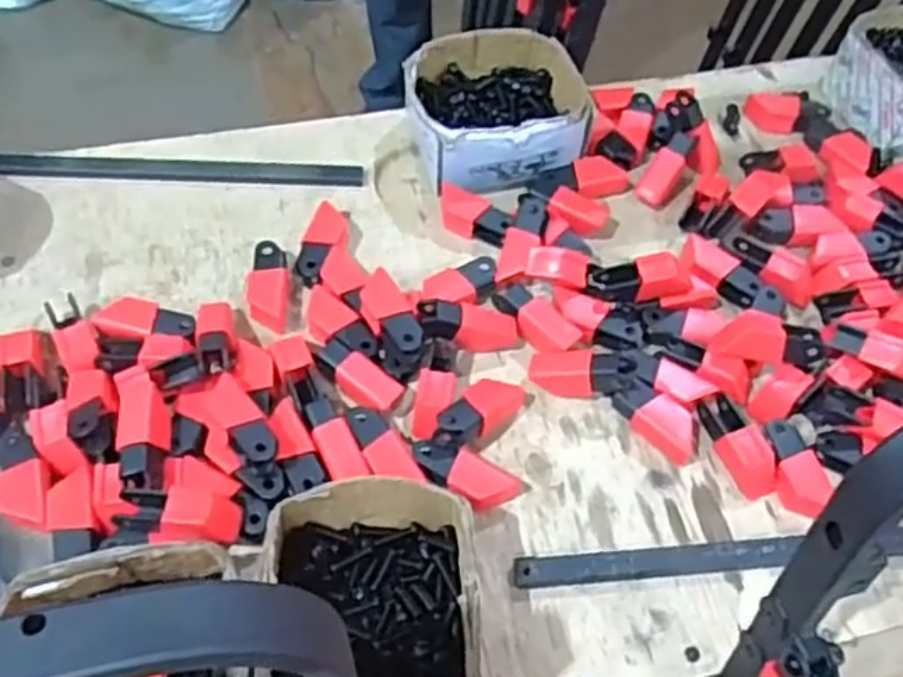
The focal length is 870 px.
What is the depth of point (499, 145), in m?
0.874
